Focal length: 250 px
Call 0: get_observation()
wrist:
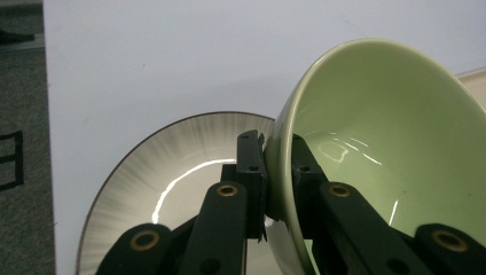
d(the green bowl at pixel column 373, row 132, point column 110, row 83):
218 millimetres
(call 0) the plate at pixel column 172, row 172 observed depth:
186 millimetres
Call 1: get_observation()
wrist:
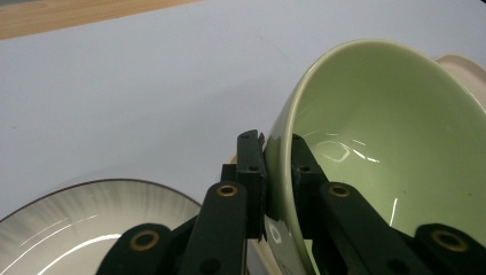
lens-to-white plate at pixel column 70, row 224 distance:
167 millimetres
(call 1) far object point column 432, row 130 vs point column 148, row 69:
point column 148, row 69
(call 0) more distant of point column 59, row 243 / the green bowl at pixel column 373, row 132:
point column 59, row 243
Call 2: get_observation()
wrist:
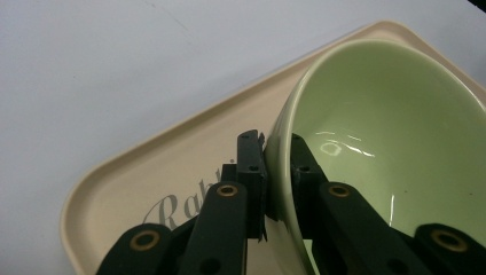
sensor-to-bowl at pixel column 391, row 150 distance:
128 millimetres
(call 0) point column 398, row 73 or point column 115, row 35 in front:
point column 398, row 73
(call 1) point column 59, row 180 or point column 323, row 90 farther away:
point column 59, row 180
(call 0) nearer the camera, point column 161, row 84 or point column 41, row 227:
point column 161, row 84
